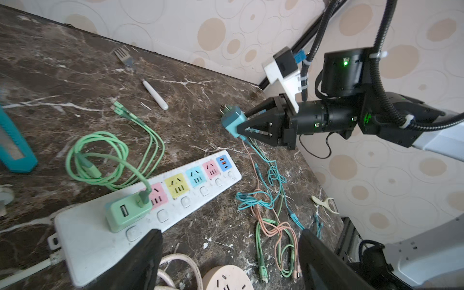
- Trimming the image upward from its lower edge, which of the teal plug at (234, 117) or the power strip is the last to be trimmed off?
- the teal plug
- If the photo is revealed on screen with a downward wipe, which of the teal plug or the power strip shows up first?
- the teal plug
